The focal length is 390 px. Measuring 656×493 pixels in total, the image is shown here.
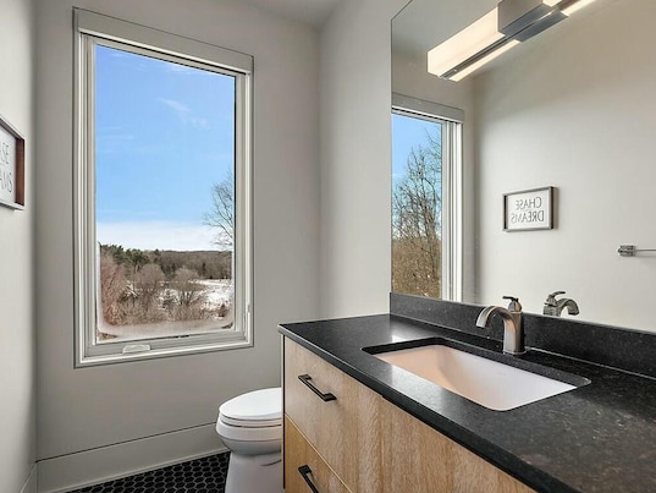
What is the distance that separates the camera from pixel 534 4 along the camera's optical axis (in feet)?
3.92

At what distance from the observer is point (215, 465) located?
2126 millimetres

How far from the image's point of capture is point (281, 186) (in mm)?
2437

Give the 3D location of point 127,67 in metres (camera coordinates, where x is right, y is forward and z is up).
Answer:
(-1.07, 2.15, 0.95)

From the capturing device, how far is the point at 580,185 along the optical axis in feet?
3.47

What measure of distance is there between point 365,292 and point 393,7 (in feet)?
4.55

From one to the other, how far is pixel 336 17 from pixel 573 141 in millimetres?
1757

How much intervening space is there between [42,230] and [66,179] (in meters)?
0.26

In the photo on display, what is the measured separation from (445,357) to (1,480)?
1.62 m

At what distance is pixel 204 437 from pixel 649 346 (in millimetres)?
2131

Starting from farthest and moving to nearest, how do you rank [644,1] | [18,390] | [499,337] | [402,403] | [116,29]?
[116,29]
[18,390]
[499,337]
[644,1]
[402,403]

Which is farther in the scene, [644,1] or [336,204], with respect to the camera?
[336,204]

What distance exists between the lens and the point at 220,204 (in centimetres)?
239

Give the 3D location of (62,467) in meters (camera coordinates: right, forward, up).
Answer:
(-1.25, 1.93, -1.05)

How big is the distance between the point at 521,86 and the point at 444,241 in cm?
61

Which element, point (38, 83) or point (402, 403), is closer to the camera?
point (402, 403)

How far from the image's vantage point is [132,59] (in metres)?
2.16

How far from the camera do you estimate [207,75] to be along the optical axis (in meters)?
2.34

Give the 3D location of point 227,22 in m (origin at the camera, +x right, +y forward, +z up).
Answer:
(-0.57, 2.28, 1.28)

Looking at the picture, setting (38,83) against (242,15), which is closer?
(38,83)

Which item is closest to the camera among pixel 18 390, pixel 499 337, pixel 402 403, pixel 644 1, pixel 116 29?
pixel 402 403

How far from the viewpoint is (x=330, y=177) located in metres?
2.42

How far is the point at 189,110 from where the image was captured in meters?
2.32
